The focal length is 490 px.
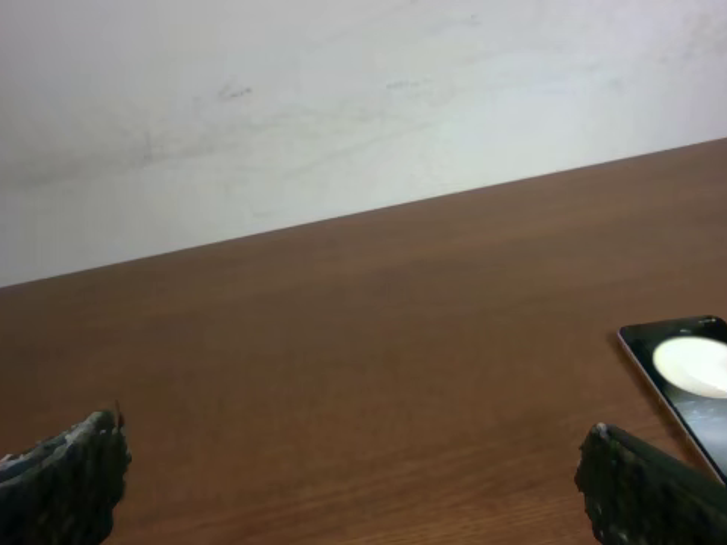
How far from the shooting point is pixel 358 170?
0.607m

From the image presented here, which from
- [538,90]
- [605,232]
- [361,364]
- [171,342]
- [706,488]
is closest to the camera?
[706,488]

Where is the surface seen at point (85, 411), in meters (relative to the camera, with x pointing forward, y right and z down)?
(0.387, -0.220, 0.110)

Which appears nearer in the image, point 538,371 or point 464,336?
point 538,371

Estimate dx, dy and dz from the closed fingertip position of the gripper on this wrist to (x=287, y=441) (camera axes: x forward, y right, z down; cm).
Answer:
(23.2, -5.0, 7.9)

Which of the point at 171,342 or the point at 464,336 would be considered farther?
the point at 171,342

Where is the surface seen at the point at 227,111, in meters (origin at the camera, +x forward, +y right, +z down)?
(0.554, -0.153, -0.182)

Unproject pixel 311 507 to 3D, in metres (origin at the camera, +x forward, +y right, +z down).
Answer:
(0.280, -0.030, 0.135)

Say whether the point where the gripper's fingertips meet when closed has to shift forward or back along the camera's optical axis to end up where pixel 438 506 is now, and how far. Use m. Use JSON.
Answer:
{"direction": "forward", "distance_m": 0.173}

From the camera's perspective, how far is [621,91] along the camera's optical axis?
1.966 feet

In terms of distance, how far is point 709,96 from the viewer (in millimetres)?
615

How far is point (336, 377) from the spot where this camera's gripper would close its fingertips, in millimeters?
282

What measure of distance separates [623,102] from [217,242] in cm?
53.8

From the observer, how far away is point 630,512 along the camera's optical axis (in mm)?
83

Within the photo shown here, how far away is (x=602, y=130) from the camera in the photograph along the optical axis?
620 millimetres

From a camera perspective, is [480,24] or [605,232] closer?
[605,232]

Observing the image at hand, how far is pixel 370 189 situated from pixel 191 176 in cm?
21.6

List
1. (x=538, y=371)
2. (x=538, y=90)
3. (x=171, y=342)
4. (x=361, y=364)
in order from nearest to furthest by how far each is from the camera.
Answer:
(x=538, y=371) < (x=361, y=364) < (x=171, y=342) < (x=538, y=90)

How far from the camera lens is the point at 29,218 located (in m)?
0.582

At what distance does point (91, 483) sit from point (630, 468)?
3.61 inches

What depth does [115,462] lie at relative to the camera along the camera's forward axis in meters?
0.092

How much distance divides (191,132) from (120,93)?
0.082 meters

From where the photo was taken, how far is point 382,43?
0.541 m

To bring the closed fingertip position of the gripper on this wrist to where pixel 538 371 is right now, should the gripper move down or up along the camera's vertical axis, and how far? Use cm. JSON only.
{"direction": "down", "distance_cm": 3.5}

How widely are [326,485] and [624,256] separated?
1.101 ft

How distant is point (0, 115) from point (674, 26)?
0.767 metres

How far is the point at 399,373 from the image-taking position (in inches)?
14.41
